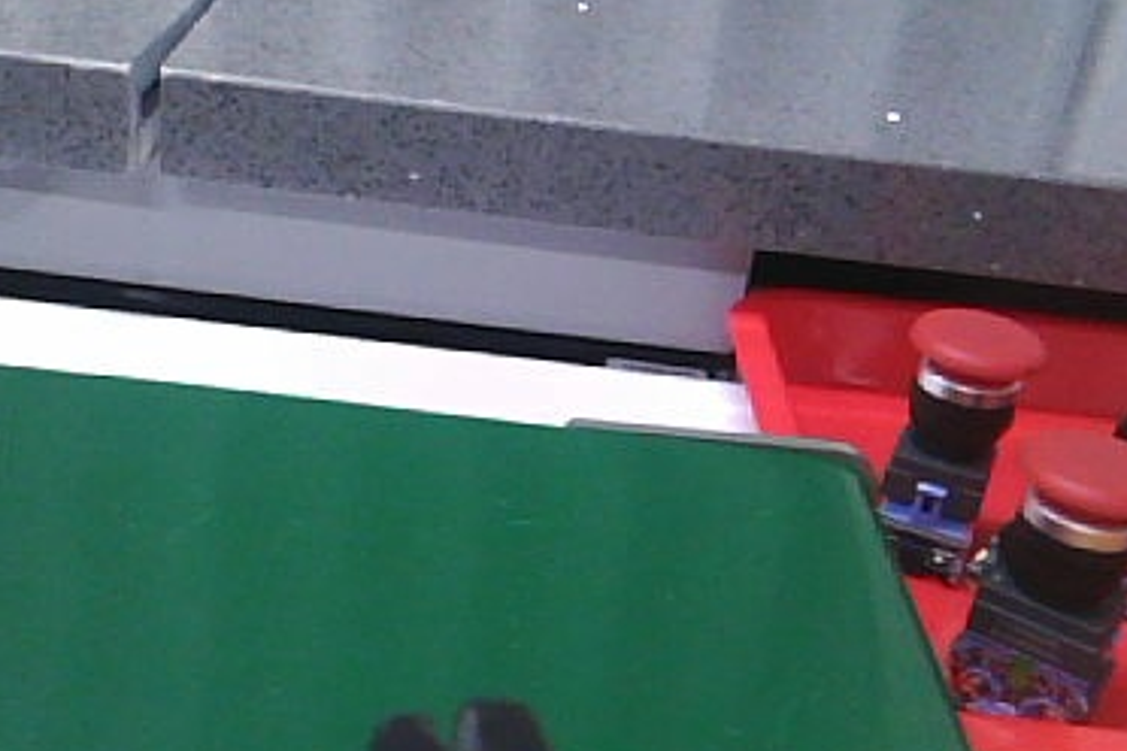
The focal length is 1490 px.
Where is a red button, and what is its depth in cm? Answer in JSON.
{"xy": [986, 349], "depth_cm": 42.3}
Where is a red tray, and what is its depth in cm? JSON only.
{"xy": [825, 355], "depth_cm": 55.0}
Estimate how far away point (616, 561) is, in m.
0.33
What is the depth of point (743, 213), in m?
0.52
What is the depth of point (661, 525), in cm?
34.1
